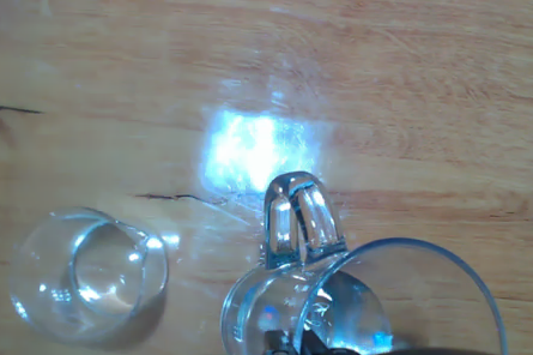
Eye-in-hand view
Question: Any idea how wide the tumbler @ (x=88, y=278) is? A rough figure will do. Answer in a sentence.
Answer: The width across the tumbler @ (x=88, y=278) works out to 13 cm.

